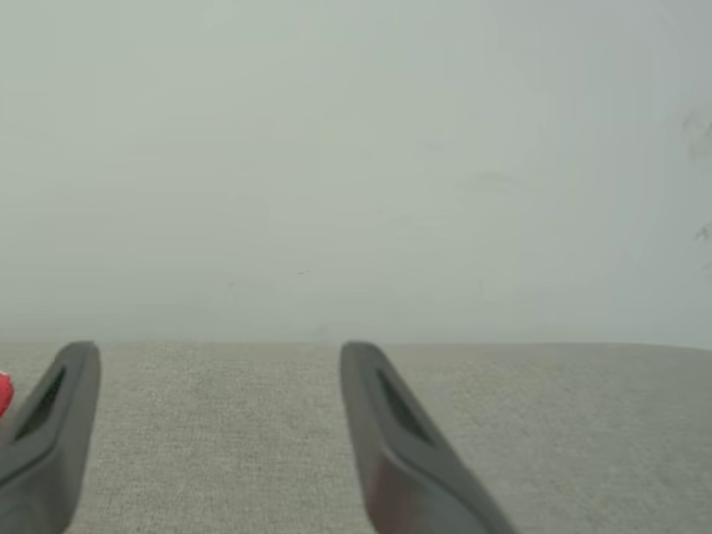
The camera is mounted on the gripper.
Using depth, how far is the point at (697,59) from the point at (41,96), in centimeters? Approximately 53.8 centimeters
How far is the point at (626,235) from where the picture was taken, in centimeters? Approximately 61.8 centimeters
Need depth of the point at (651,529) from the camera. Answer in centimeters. Approximately 30.0 centimeters
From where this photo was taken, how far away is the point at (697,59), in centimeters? Approximately 56.4 centimeters
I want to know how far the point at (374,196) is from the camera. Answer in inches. Approximately 22.5 inches
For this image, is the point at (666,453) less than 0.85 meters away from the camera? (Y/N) Y
